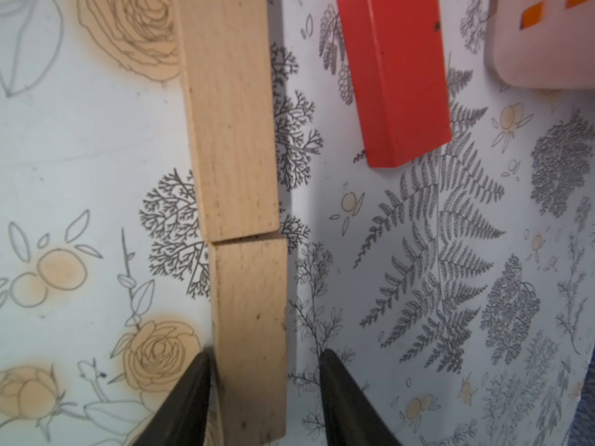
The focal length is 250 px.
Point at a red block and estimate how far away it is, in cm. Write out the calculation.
Location: (395, 78)
Opposite edges: (352, 81), (445, 71)
Span in the image = sqrt((445 - 352)^2 + (81 - 71)^2) = 94 px
True span ≈ 3.5 cm
Depth = focal length * true span / span in the image = 250 * 3.5 / 94 = 9.3 cm
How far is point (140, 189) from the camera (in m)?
0.08
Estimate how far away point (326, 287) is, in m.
0.11
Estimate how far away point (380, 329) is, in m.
0.13
